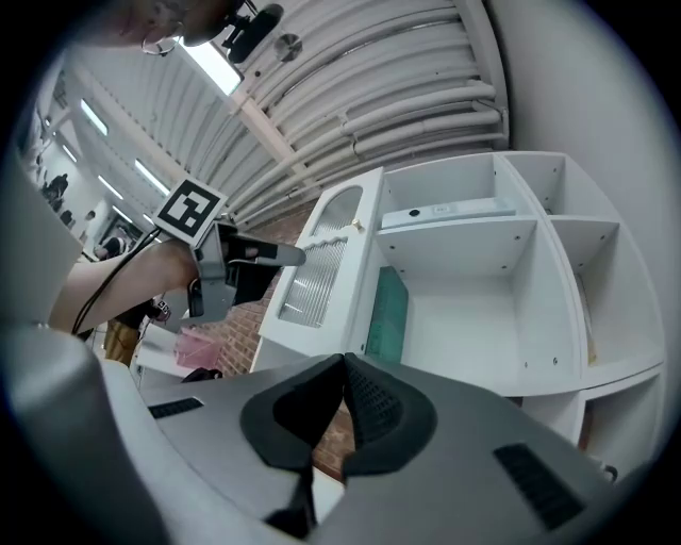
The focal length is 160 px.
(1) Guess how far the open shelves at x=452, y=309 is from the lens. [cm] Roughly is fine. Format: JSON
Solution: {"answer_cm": 44}
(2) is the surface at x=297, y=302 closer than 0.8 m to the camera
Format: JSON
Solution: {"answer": true}
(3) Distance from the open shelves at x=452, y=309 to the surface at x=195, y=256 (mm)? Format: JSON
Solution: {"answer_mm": 591}
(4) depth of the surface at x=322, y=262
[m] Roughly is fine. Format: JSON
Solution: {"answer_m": 0.46}
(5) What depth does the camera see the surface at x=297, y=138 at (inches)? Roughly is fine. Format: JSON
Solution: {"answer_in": 54}
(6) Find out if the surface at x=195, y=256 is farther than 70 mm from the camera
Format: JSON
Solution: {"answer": true}
